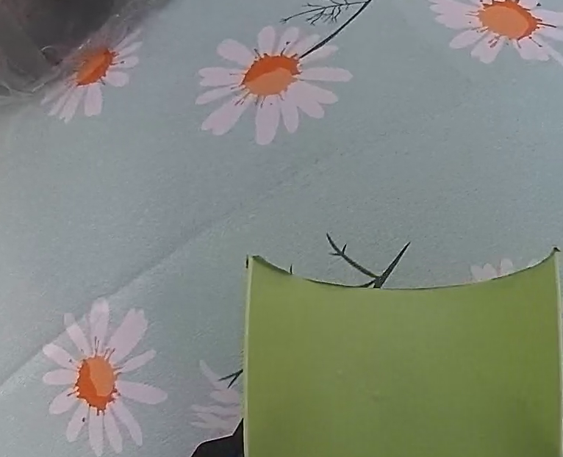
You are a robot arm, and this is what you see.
**Nearer to camera: the table @ (550, 160), or pixel (73, 296)? Reply in plain English.**
For the table @ (550, 160) versus pixel (73, 296), closer to the camera is the table @ (550, 160).

**Identify the one closer to the camera: pixel (107, 152) or pixel (370, 319). Reply in plain English.**
Of pixel (370, 319) and pixel (107, 152), the one nearer the lens is pixel (370, 319).

**What's the camera depth reading for pixel (77, 59)? A rough figure will do. Reply in plain English.**
From the lens, pixel (77, 59) is about 203 millimetres away.

**Camera-to-pixel (353, 203) range? A rough figure will do. Reply in plain English.**
Measured from the camera, pixel (353, 203) is 148 millimetres away.

**What is the depth value of pixel (469, 315)? A rough figure will do. Reply in plain English.**
The camera sees pixel (469, 315) at a depth of 91 millimetres.

**Is the separation between pixel (381, 256) and the camera under 200 millimetres?**
yes

**Distance, pixel (370, 319) to pixel (73, 296)? A rough figure will do. Reply in plain English.**
A straight line from pixel (370, 319) to pixel (73, 296) would be 122 millimetres long.

**How far would I have to move to get from the table @ (550, 160) to pixel (469, 315) in a straight line? A rough figure will do. Reply in plain English.**
The real-world distance between the table @ (550, 160) and pixel (469, 315) is approximately 84 millimetres.

